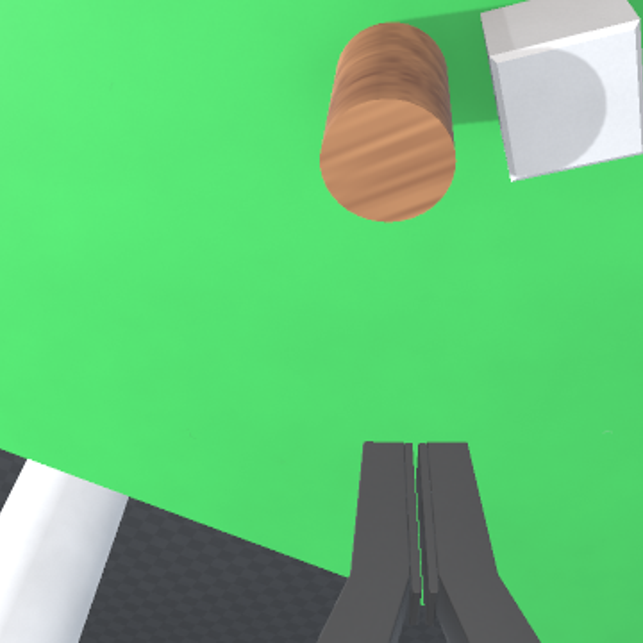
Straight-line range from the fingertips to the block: 9.0 centimeters.
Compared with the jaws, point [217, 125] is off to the left.
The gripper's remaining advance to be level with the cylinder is 5.8 centimeters.
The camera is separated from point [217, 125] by 21.5 centimeters.
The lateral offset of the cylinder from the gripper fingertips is 0.4 centimeters to the left.
